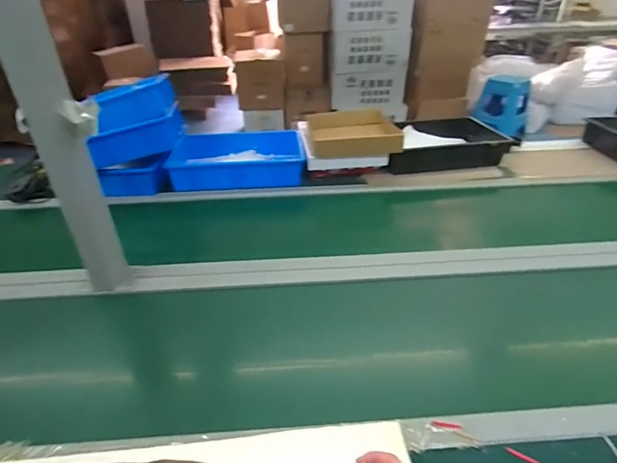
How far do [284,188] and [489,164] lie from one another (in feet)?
2.223

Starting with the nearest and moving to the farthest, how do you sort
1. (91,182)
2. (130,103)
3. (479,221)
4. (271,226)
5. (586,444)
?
(586,444) < (91,182) < (130,103) < (271,226) < (479,221)

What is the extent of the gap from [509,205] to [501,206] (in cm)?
2.4

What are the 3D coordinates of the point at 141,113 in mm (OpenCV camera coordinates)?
(-440, -310, 974)

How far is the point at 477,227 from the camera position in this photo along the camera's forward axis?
1.299m

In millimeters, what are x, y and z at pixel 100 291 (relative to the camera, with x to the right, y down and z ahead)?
(-429, 121, 775)

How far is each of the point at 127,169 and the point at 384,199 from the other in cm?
76.2

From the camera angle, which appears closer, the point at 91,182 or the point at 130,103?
the point at 91,182

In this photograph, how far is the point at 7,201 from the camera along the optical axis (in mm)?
1064

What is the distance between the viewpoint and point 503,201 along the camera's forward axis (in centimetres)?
124.4

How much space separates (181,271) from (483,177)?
0.958 m

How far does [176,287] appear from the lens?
0.835 metres

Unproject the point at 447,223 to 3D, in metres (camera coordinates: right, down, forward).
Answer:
(0.473, -0.030, 1.286)

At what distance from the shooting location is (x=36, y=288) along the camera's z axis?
0.804 metres

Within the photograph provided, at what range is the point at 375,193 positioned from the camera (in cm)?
115.1

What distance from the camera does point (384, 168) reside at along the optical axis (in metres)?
1.174

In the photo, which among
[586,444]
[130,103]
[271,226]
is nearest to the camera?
[586,444]

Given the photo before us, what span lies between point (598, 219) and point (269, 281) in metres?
1.134

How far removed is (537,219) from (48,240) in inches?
66.12

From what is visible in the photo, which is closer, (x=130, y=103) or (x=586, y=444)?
(x=586, y=444)

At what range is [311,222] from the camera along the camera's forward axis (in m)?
1.116

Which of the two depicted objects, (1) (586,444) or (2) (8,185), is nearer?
(1) (586,444)

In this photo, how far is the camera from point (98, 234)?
29.50 inches
